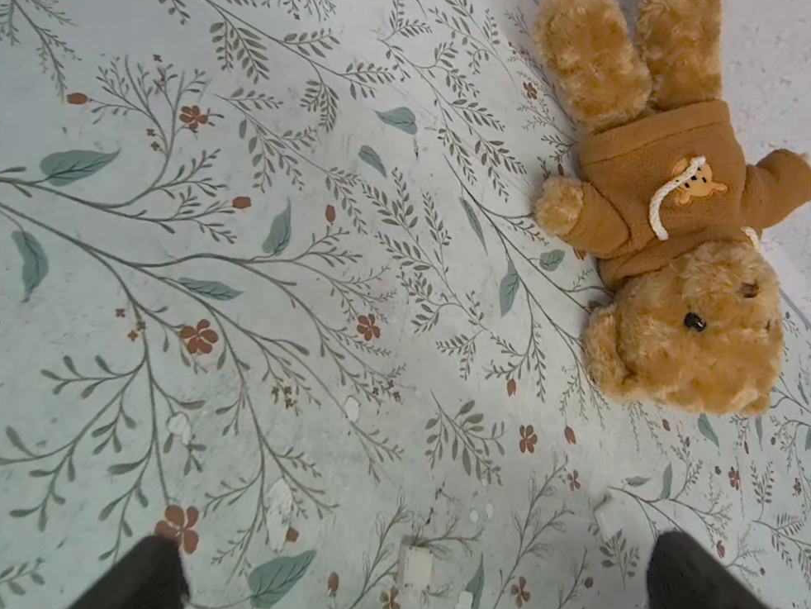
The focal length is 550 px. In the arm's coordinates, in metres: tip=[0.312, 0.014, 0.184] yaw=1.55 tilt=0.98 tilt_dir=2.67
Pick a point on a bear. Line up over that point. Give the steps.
Bear: pixel (671, 202)
Where the gripper would land: (194, 516)
Error right in the image ≈ 0.289 m
Error up in the image ≈ 0.190 m
Image right, in the arm's axes = (cos(yaw), sin(yaw)) = (cos(1.55), sin(1.55)) = (0.021, 1.000)
Image up, in the arm's axes = (-sin(yaw), cos(yaw)) = (-1.000, 0.021)
Move = error right × image right + error up × image up = 0.289 × (0.021, 1.000) + 0.190 × (-1.000, 0.021) = (-0.184, 0.293) m
Target = tip + move = (0.312, 0.014) + (-0.184, 0.293) = (0.128, 0.307) m
Length of the move = √((-0.184)² + 0.293²) = 0.346 m
Already lined up (within 0.02 m)? 0.346 ≥ 0.02, so no
